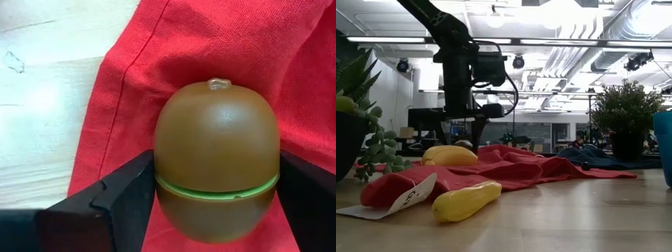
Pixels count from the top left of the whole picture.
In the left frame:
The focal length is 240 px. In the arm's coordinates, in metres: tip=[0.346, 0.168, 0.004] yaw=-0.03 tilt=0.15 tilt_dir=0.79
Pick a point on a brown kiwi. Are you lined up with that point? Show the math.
Brown kiwi: pixel (216, 166)
Going straight down, the gripper lands at: (219, 162)
Gap right in the picture ≈ -0.006 m
Gap up in the picture ≈ 0.010 m
Picture right, in the arm's axes = (cos(yaw), sin(yaw)) = (cos(-0.03), sin(-0.03)) = (1.000, -0.030)
Picture up, in the arm's axes = (-sin(yaw), cos(yaw)) = (0.030, 1.000)
Move = gap right × picture right + gap up × picture up = -0.006 × (1.000, -0.030) + 0.010 × (0.030, 1.000) = (-0.006, 0.010) m
Target = tip + move = (0.346, 0.168) + (-0.006, 0.010) = (0.340, 0.178) m
Length of the move = √((-0.006)² + 0.010²) = 0.012 m
Lined up (within 0.02 m)? 0.012 < 0.02, so yes
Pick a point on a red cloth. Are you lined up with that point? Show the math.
Red cloth: pixel (316, 72)
Going straight down, the gripper lands at: (219, 162)
Gap right in the picture ≈ 0.044 m
Gap up in the picture ≈ 0.038 m
Picture right, in the arm's axes = (cos(yaw), sin(yaw)) = (cos(-0.03), sin(-0.03)) = (1.000, -0.030)
Picture up, in the arm's axes = (-sin(yaw), cos(yaw)) = (0.030, 1.000)
Move = gap right × picture right + gap up × picture up = 0.044 × (1.000, -0.030) + 0.038 × (0.030, 1.000) = (0.045, 0.037) m
Target = tip + move = (0.346, 0.168) + (0.045, 0.037) = (0.391, 0.205) m
Length of the move = √(0.045² + 0.037²) = 0.058 m
Lined up (within 0.02 m)? 0.058 ≥ 0.02, so no
